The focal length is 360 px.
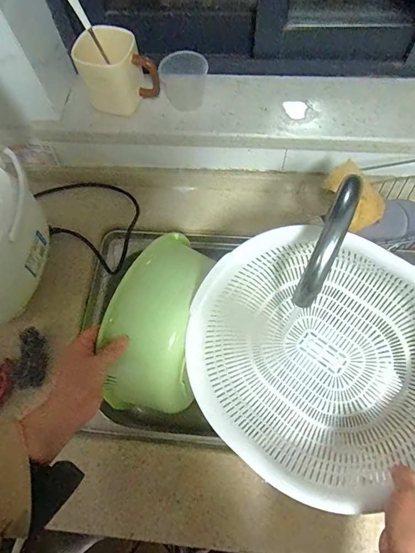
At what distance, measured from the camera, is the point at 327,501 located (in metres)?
0.393

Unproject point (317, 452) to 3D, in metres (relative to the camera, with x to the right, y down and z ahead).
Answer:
(0.139, 0.223, 0.458)

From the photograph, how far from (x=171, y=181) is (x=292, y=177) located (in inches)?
9.02

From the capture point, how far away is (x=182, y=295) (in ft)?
1.724

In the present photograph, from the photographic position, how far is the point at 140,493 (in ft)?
1.708

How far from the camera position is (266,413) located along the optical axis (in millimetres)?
495

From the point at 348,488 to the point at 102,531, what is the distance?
341 mm

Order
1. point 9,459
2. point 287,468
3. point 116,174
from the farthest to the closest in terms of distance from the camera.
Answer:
point 116,174 > point 287,468 > point 9,459

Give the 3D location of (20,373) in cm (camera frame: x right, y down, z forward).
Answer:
(-29.3, 15.3, 56.7)

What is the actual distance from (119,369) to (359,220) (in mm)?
408

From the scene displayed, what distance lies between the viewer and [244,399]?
50.4cm

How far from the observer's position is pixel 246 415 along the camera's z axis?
48.3 centimetres

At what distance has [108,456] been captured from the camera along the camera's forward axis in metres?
0.538

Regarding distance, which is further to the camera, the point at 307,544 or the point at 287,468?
the point at 307,544

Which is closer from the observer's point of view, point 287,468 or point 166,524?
point 287,468

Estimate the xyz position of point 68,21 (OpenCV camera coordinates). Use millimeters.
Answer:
(-221, -406, 576)

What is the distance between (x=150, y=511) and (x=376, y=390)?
352 millimetres

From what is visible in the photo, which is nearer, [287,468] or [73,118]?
[287,468]

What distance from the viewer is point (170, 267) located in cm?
51.5

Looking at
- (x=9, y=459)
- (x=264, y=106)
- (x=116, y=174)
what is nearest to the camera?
(x=9, y=459)

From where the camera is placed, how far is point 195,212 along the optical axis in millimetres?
696

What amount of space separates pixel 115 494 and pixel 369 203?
552mm

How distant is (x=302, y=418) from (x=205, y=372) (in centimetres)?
14.6
